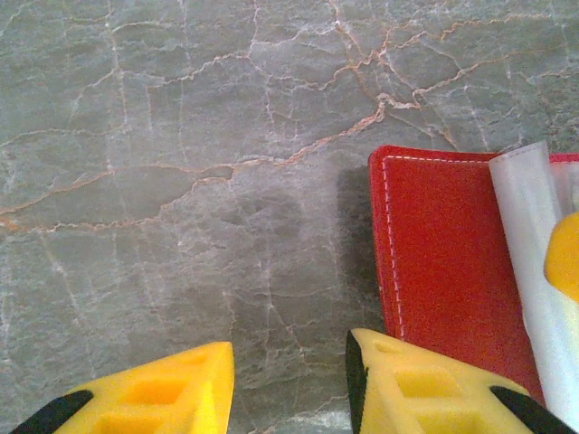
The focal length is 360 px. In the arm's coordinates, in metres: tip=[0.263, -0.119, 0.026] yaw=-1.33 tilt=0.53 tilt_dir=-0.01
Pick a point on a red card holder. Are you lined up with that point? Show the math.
Red card holder: pixel (450, 303)
Spot straight below the gripper: (282, 332)
Error right in the picture ~ 0.050 m
Error up in the picture ~ 0.008 m
Picture right, in the arm's axes = (cos(yaw), sin(yaw)) = (cos(-1.33), sin(-1.33)) = (0.238, -0.971)
Picture up, in the arm's axes = (-sin(yaw), cos(yaw)) = (0.971, 0.238)
Move = error right * picture right + error up * picture up = 0.050 * (0.238, -0.971) + 0.008 * (0.971, 0.238) = (0.020, -0.047) m
Goal = tip + move = (0.263, -0.119) + (0.020, -0.047) = (0.283, -0.166) m
Distance to move = sqrt(0.020**2 + (-0.047)**2) = 0.051 m
Lined up (within 0.02 m)? 0.051 >= 0.02, so no
